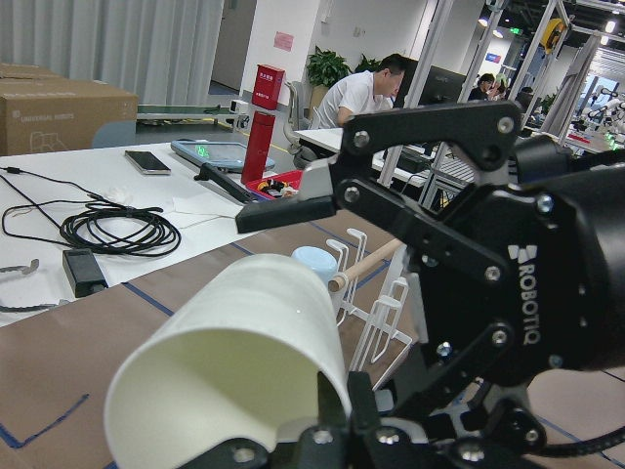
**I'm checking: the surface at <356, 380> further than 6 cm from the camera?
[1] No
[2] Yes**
2

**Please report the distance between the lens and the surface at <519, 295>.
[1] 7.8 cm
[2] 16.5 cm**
2

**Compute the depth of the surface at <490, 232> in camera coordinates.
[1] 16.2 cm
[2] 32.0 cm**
1

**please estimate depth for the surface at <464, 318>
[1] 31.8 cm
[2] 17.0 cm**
2

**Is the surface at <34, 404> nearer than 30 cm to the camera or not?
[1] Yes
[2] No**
2

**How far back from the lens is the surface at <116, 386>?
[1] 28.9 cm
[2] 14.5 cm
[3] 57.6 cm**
2

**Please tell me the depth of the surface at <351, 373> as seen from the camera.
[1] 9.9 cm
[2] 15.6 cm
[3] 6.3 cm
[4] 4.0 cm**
2

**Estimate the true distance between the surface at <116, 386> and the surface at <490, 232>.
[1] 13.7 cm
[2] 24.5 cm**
1

